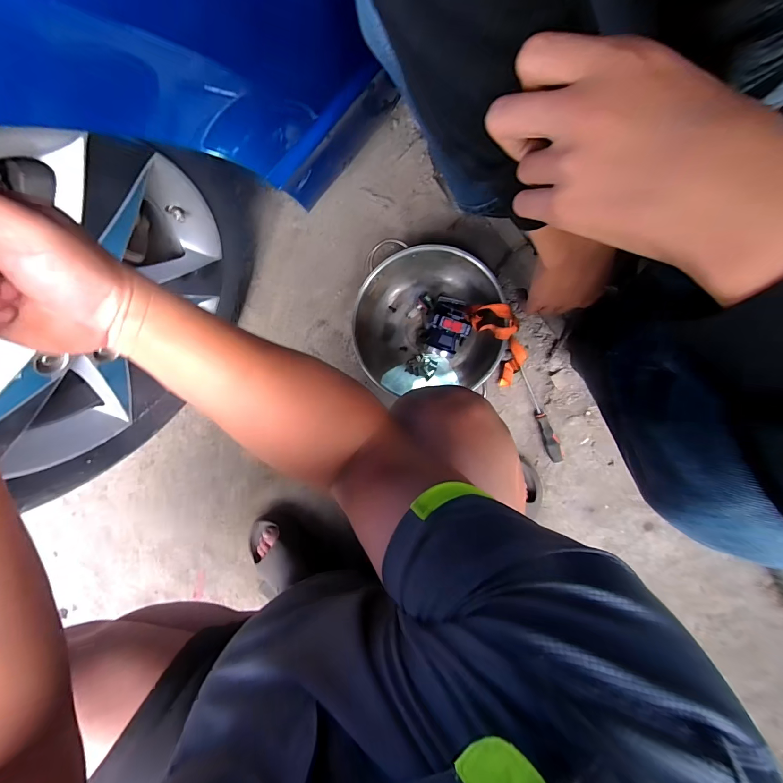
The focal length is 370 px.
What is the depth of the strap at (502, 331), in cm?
63.7
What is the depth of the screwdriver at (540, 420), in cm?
66.9
